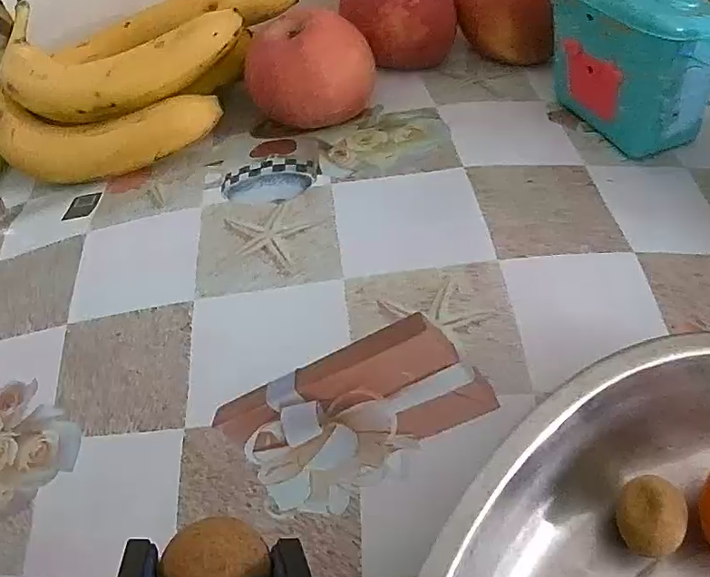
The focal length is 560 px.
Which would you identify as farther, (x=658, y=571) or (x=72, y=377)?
(x=72, y=377)

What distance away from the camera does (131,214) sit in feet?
0.94

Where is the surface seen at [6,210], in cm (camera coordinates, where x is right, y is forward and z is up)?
(-23.1, 32.7, 6.5)

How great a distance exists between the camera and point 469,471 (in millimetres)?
181

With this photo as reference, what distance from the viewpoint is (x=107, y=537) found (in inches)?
6.95

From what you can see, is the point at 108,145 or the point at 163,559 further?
the point at 108,145

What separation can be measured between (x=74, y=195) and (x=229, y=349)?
0.17 m

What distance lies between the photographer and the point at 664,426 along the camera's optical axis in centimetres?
17.0

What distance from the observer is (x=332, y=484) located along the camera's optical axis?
7.20 inches

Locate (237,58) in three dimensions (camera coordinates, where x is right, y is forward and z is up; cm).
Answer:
(-6.4, 32.2, 14.6)

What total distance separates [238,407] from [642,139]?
0.24m

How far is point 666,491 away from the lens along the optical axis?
0.15 metres

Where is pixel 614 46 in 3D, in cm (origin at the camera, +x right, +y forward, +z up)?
(13.3, 23.6, 12.3)

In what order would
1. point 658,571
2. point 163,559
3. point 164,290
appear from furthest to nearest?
1. point 164,290
2. point 658,571
3. point 163,559

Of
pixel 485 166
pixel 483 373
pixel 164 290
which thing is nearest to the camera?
pixel 483 373

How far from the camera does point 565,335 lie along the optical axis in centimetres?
21.0

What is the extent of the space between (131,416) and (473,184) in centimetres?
19.1

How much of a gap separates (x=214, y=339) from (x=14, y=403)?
0.339 ft

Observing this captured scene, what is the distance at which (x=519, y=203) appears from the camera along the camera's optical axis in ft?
0.84

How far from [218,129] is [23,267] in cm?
14.6

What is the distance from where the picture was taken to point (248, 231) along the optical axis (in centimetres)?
26.3

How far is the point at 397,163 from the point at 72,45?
22.9 cm

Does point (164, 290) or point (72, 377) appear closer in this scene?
point (72, 377)
